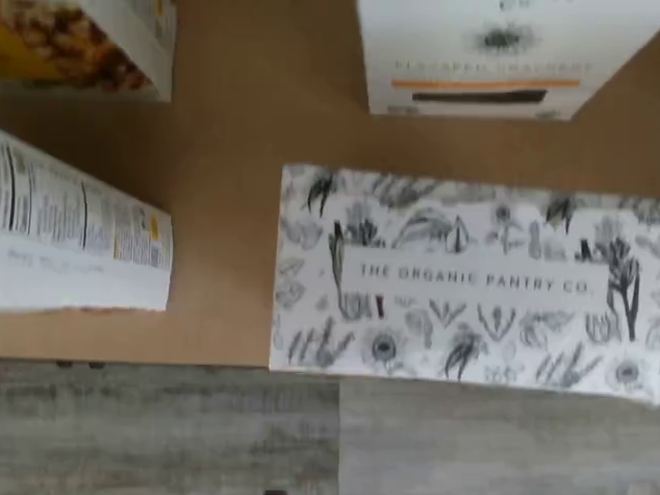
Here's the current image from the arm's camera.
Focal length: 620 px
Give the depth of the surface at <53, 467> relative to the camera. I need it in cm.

Approximately 44.9 cm.

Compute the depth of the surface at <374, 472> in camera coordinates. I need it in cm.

Roughly 43.3 cm from the viewpoint.

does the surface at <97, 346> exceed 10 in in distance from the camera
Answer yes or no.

yes

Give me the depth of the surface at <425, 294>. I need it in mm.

Its depth is about 187 mm.

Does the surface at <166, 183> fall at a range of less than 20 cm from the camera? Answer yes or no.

no

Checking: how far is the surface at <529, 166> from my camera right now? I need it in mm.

374 mm or so.

